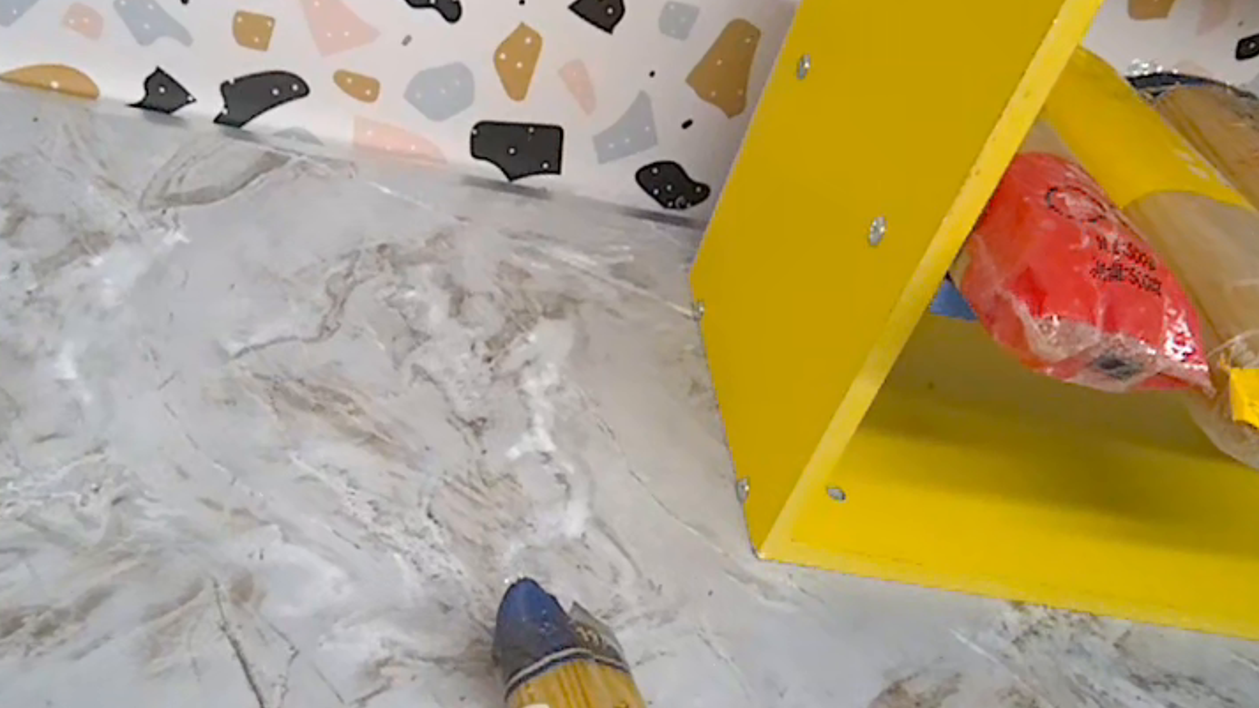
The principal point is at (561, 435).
1. Relative to the camera, what is the 3D location of the red pack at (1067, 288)? Give three values in cm along the axes x right, y down, z forward.
16.9, -6.6, 38.4
